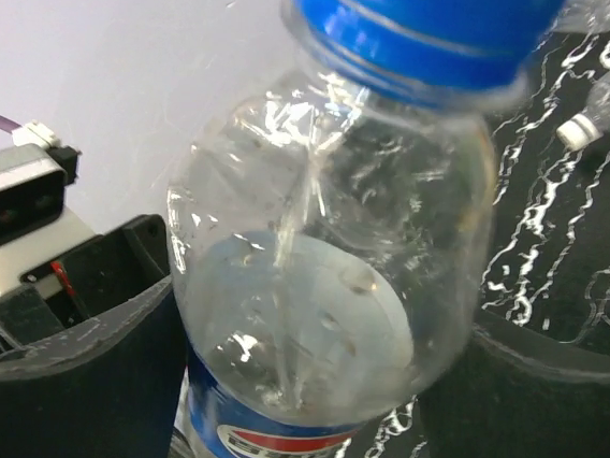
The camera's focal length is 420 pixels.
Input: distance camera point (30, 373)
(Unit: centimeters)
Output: 6.2
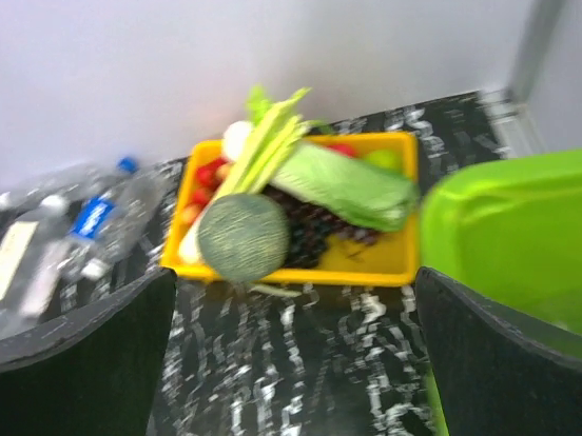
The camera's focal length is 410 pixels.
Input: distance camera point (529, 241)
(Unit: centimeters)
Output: 27.8
